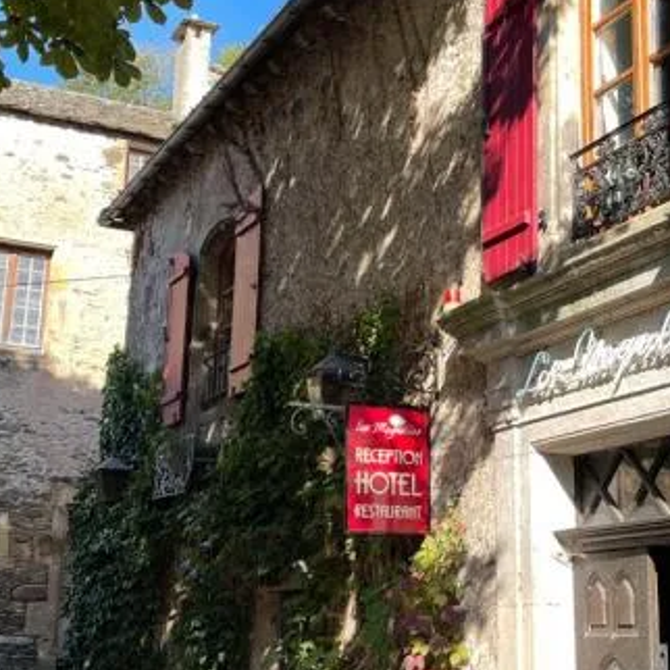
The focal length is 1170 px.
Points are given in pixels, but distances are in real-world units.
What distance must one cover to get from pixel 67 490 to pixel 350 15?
10.6m

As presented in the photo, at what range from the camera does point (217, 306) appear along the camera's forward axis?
34.1 feet

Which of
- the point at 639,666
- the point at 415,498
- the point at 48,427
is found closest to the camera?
the point at 639,666

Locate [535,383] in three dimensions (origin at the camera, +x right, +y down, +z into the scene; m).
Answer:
(0.94, 0.23, 5.40)

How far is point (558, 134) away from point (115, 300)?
13333mm

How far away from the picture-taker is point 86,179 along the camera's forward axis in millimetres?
17966

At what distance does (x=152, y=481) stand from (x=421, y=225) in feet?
15.1

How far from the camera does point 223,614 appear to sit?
8.52 metres

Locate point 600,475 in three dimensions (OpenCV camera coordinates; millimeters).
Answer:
(1232, 653, 5364)

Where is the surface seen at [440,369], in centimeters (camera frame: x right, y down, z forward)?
(57, 18, 628)

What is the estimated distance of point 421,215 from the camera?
6688mm

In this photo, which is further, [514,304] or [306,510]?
[306,510]

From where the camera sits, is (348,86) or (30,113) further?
(30,113)

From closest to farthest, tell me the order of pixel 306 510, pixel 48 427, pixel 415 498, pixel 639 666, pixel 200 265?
1. pixel 639 666
2. pixel 415 498
3. pixel 306 510
4. pixel 200 265
5. pixel 48 427

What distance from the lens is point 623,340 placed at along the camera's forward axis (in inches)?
192

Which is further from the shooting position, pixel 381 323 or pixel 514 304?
pixel 381 323

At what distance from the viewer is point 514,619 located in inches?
210

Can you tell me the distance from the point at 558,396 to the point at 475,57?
2.12m

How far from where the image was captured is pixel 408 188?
6.86m

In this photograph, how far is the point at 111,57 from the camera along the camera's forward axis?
16.9 feet

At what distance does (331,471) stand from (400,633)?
128 cm

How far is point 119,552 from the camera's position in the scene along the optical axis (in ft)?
35.5

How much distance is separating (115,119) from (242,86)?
922cm
